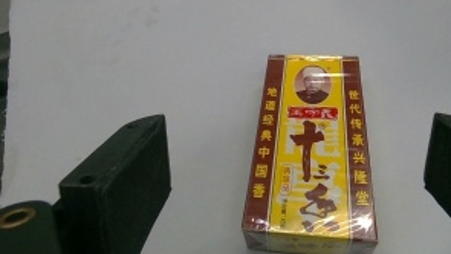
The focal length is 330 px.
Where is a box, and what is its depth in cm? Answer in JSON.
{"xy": [309, 216], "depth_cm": 14.8}
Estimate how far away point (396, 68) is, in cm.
23.9
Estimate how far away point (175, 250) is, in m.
0.166
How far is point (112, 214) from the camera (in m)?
0.066
